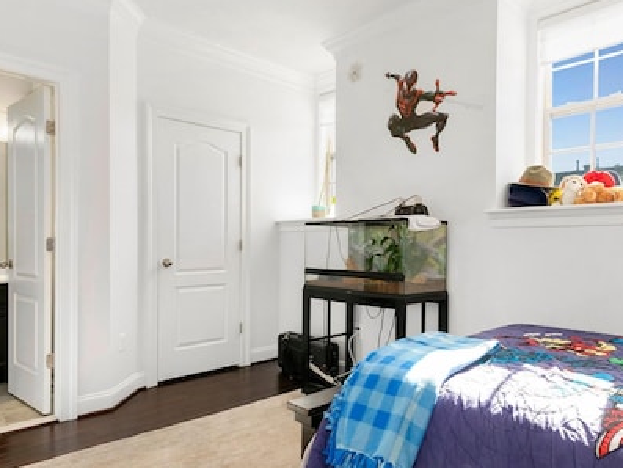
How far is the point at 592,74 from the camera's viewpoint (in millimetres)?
2725

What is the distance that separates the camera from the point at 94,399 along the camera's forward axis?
3128mm

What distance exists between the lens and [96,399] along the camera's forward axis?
3.13 m

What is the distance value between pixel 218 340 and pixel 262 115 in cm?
201

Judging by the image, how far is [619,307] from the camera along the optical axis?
2239 millimetres

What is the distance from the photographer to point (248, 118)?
4272mm

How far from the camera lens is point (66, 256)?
3019 millimetres

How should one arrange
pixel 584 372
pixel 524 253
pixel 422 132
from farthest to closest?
1. pixel 422 132
2. pixel 524 253
3. pixel 584 372

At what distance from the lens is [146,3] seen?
336cm

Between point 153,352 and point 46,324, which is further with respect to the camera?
point 153,352

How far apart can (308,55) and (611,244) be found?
2.91 metres

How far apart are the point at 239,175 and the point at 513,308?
254cm

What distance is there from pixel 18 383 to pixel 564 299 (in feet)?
11.7

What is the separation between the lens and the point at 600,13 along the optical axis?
2.64 meters

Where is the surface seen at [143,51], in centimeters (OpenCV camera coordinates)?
(-122, -135, 366)

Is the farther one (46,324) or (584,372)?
(46,324)

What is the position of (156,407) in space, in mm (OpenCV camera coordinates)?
(-1007, 1144, 3221)

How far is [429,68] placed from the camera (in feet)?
10.4

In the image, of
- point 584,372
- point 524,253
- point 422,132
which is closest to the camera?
point 584,372

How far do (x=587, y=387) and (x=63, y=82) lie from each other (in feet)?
10.3

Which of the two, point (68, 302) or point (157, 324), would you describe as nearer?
point (68, 302)

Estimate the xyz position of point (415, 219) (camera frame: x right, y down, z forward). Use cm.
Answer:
(64, -9, 285)

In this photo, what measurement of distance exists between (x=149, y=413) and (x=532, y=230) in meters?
2.61
